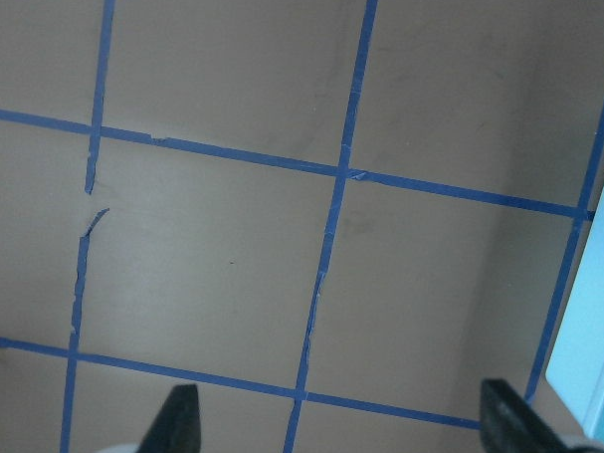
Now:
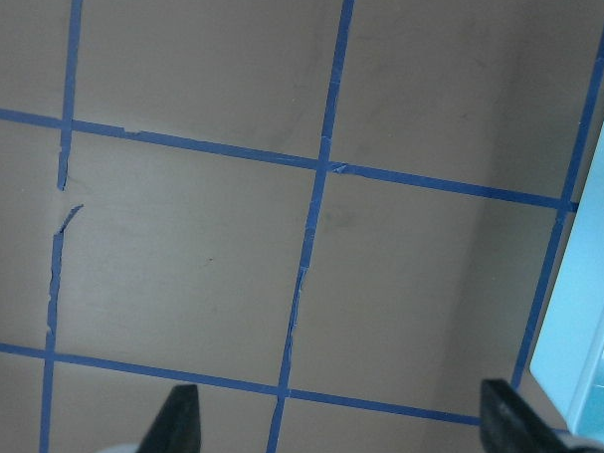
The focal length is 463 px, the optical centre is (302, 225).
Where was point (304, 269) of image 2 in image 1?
[323, 273]
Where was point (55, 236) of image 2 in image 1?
[81, 238]
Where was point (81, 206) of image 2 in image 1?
[107, 210]
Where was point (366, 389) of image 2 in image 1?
[382, 394]
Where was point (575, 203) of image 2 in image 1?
[591, 212]
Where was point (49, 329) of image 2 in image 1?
[73, 329]
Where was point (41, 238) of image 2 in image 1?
[68, 240]
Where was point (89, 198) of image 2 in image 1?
[114, 202]
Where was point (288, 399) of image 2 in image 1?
[304, 402]
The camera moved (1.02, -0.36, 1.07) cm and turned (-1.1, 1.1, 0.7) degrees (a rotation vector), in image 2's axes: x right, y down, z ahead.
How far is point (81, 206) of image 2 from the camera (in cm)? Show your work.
Match in image 1: (107, 210)
Lens distortion: small
Without the rotation = (107, 210) rotated by (1.1, -1.1, -0.7) degrees = (96, 203)
Disparity in x = 96 - 81 = 15 px
Pixels from centre = 96 - 302 = -206 px
Depth = (focal length × move right - pixels from centre × move ahead) / disparity = (463 × 1.02 - (-206) × 1.07) / 15 = (472.26 - (-220.42)) / 15 = 692.68 / 15 = 46.2 cm
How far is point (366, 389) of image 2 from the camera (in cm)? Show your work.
Match in image 1: (382, 394)
Lens distortion: small
Without the rotation = (382, 394) rotated by (1.1, -1.1, -0.7) degrees = (374, 383)
Disparity in x = 374 - 366 = 8 px, too small to triangulate
Depth ≈ 48.8 cm
